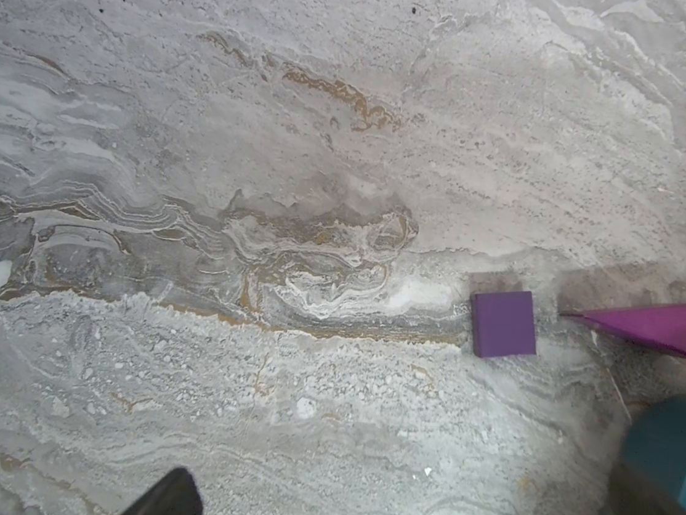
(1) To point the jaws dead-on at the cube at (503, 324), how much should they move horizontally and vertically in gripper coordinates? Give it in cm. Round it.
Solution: 5 cm to the right, 4 cm down
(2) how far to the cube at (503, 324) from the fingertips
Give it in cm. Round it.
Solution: 12 cm
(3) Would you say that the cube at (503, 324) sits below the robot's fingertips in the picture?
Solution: no
